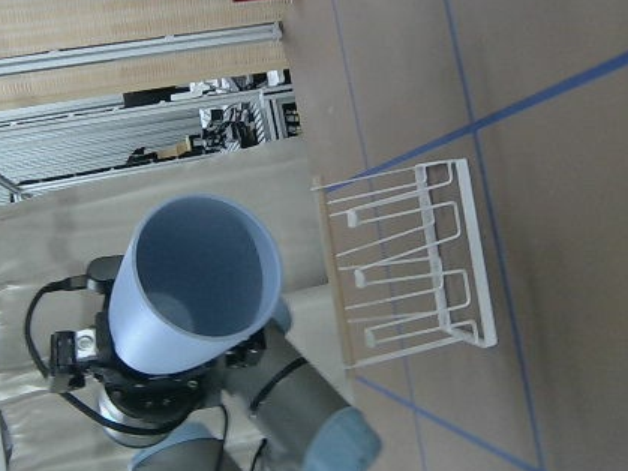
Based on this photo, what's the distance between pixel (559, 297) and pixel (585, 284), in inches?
2.0 inches
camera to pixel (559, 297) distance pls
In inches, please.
27.3 inches
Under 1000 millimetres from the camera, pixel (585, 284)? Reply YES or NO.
YES
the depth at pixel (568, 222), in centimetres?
64.7 centimetres
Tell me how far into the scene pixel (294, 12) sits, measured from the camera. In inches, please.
55.1 inches
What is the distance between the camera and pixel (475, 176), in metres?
0.808 metres
